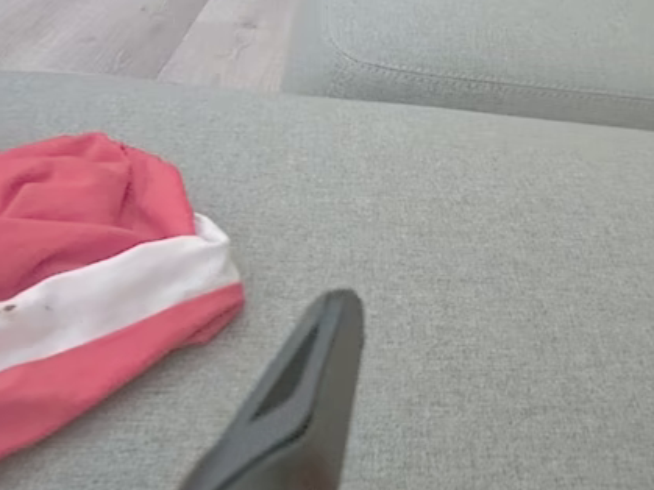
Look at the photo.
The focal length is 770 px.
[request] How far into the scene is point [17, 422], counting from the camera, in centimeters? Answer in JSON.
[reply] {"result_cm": 23.4}
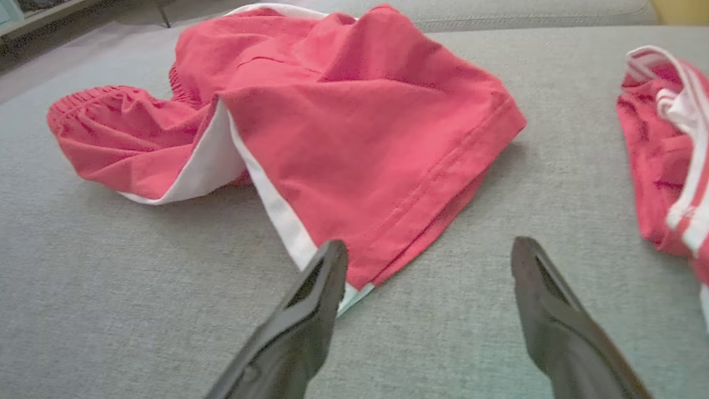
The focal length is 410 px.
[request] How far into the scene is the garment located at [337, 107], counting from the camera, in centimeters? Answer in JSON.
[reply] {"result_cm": 20.3}
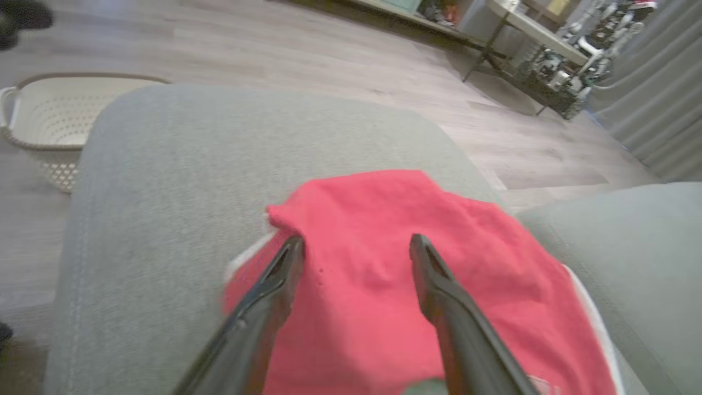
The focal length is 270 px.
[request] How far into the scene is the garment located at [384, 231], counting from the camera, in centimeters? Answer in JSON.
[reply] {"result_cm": 19.3}
